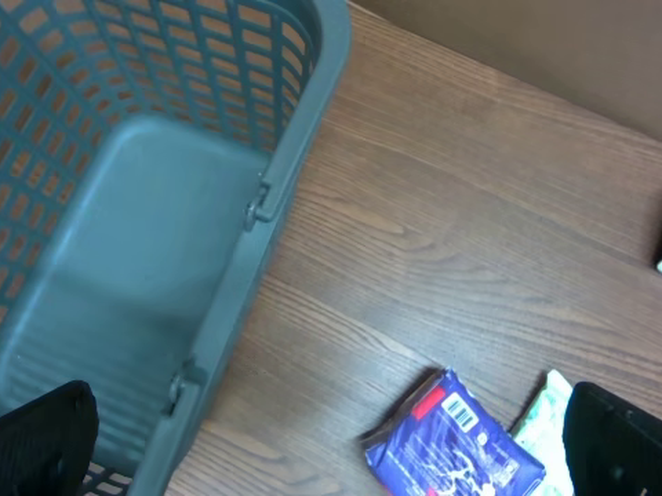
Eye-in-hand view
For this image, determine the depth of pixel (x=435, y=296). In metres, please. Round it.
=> 0.52 metres.
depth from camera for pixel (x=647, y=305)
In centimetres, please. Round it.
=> 52 centimetres.
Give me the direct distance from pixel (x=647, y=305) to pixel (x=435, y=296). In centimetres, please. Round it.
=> 25 centimetres.
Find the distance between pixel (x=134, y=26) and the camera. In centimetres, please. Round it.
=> 37 centimetres.
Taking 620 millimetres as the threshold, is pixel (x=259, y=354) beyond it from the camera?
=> No.
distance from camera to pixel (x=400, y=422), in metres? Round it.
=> 0.44 metres.
